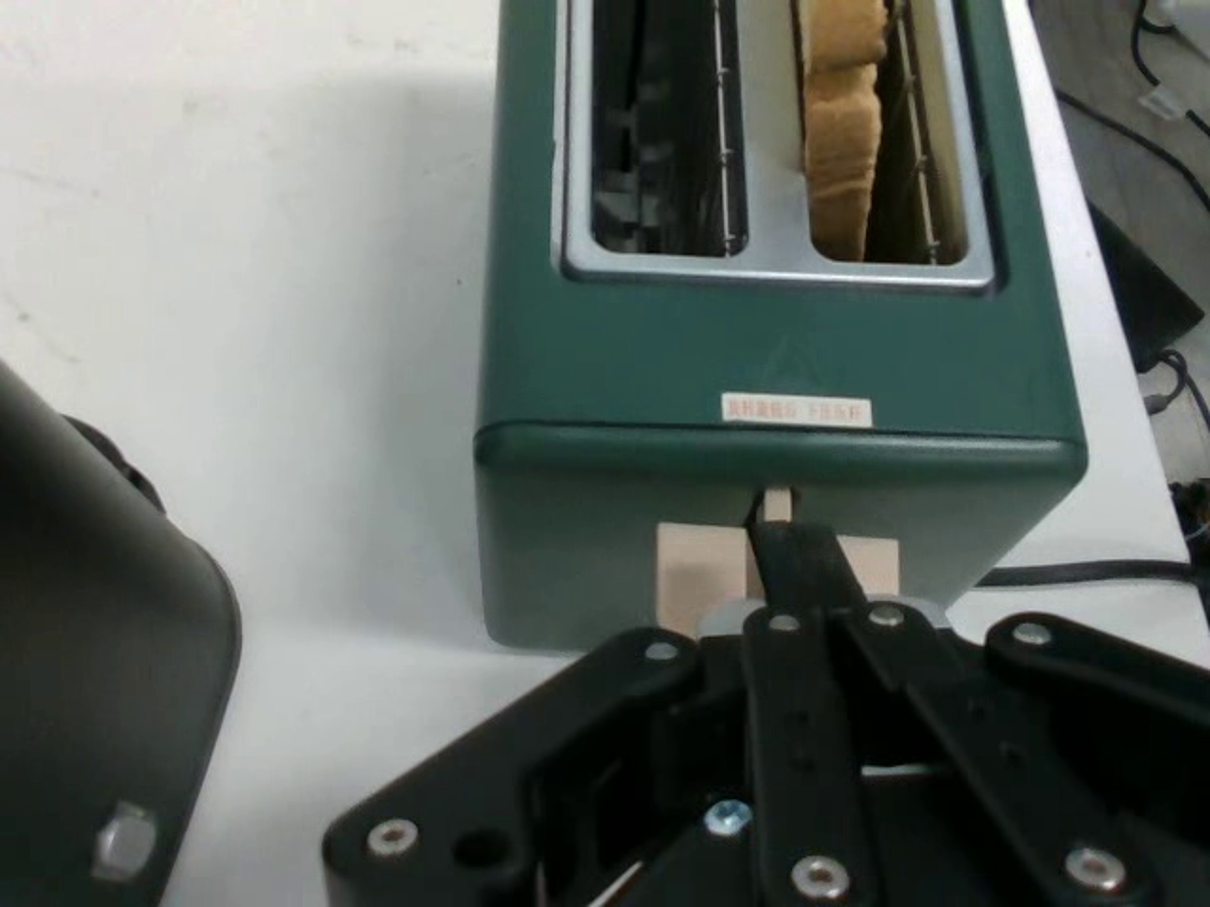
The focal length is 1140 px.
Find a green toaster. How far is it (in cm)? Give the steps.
Pixel: (687, 363)
Edge pixels: (484, 324), (1061, 324)
Apparent span = 1061 - 484 = 577 px
Real span ≈ 12.1 cm
Depth = focal length × real span / apparent span = 1140 × 12.1 / 577 = 23.9 cm
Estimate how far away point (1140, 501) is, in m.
0.402
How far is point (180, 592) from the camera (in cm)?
30.8
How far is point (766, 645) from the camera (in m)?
0.141
